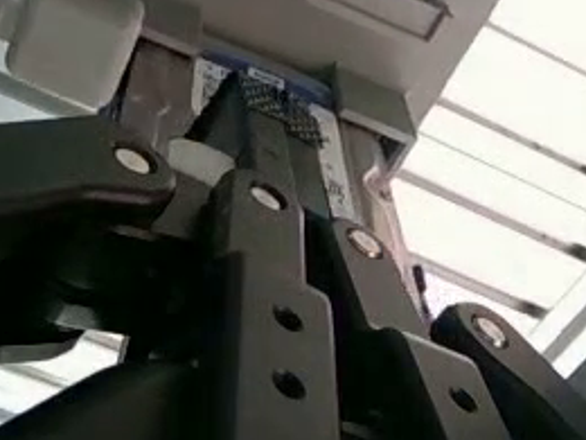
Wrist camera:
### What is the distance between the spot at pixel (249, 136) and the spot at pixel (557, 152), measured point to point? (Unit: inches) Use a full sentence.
The straight-line distance between the spot at pixel (249, 136) and the spot at pixel (557, 152) is 11.9 in.

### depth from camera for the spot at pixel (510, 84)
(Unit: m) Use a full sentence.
In this image, the depth of the spot at pixel (510, 84) is roughly 0.395 m.

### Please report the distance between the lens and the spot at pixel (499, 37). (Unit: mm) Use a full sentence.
In this image, the depth of the spot at pixel (499, 37) is roughly 382 mm.

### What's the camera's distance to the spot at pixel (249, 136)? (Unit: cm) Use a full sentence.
Along the camera's viewing axis, the spot at pixel (249, 136) is 14.5 cm out.

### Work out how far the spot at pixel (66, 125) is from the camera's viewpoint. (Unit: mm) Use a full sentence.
The spot at pixel (66, 125) has a depth from the camera of 110 mm.

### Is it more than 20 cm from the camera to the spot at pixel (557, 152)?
Yes

